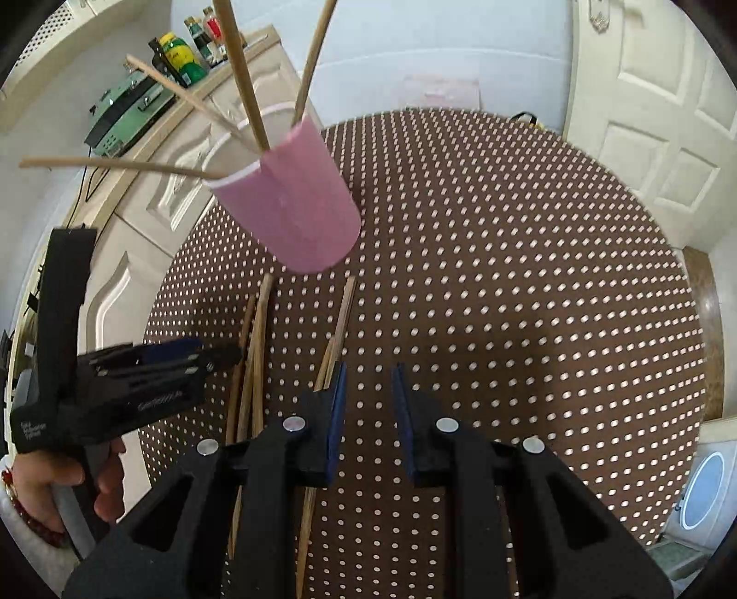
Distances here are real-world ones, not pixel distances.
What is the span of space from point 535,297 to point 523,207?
7.8cm

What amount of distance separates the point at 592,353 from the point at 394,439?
0.453ft

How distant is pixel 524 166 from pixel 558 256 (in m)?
0.099

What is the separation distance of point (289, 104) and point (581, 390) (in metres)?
0.261

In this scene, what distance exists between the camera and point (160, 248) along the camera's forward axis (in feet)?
1.741

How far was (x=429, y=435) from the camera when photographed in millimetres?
76

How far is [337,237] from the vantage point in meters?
0.201

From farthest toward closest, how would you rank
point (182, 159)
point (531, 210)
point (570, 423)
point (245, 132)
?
1. point (182, 159)
2. point (531, 210)
3. point (245, 132)
4. point (570, 423)

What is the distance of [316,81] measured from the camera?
81.2 centimetres

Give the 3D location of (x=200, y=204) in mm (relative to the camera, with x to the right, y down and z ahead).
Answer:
(-435, -249, 612)

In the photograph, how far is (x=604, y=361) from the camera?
13.1 cm

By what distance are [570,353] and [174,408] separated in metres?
0.226

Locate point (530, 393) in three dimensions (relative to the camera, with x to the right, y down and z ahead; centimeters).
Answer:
(9.6, 5.5, 14.2)

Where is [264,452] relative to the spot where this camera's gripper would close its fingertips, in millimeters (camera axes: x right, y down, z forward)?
(-29, 4, -65)

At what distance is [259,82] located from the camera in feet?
2.144

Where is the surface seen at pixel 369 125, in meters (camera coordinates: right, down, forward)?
(0.002, -0.208, 0.291)

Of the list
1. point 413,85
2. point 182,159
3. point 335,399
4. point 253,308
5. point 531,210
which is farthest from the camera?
point 413,85

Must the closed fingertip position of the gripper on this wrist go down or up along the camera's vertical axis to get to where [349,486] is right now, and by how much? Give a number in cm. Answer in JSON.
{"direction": "down", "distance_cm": 7.8}

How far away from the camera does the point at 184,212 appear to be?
57.3 cm

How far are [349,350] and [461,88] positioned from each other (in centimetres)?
78.9

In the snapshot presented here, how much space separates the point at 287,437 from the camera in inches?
2.82

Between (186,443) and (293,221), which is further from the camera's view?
(186,443)

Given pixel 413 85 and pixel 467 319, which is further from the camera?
pixel 413 85

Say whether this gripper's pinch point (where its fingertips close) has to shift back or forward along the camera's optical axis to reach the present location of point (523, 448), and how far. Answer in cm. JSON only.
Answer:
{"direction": "back", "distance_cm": 6.6}

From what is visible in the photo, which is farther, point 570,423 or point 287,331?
point 287,331

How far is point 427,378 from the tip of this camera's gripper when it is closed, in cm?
5.1

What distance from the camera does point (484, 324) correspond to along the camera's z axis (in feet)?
0.549
